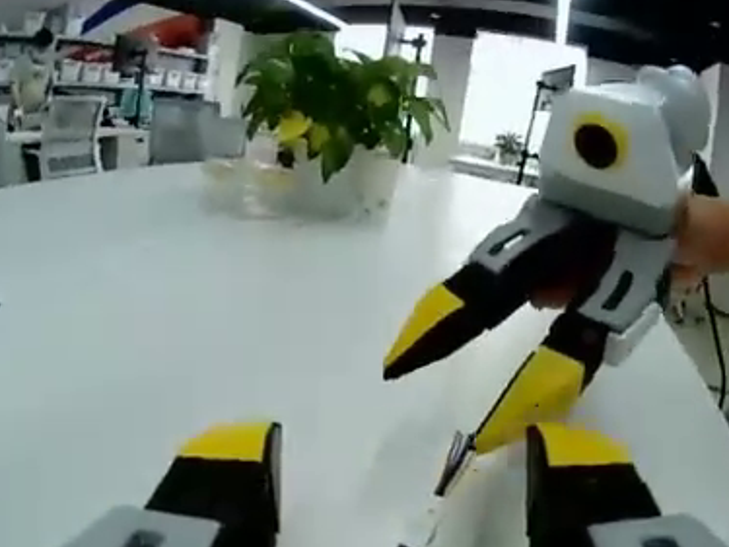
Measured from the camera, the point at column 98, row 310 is 11.8 inches away.
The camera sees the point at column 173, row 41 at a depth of 193.0 inches.
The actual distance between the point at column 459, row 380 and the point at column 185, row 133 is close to 106.5 inches.
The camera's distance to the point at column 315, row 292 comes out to 15.8 inches.
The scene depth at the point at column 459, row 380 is 11.2 inches.
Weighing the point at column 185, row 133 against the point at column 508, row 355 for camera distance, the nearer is the point at column 508, row 355.
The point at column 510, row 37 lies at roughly 180.7 inches from the camera.
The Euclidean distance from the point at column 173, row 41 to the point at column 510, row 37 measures 190.1 inches.
